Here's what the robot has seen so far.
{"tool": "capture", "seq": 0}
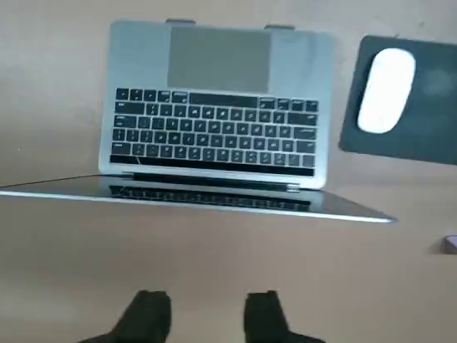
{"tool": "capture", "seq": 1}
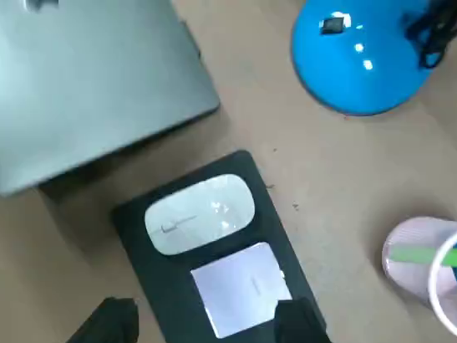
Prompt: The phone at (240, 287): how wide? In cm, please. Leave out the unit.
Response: 8.8

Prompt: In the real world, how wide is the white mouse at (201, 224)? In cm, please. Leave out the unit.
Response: 5.7

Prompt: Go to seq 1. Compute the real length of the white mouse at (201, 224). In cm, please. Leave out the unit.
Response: 11.0

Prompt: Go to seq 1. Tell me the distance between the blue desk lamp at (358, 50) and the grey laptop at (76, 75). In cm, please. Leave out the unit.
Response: 26.1

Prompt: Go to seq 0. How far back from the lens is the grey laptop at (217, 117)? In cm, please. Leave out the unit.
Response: 44.4

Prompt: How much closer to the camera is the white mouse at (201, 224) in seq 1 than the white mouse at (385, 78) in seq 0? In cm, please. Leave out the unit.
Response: 14.3

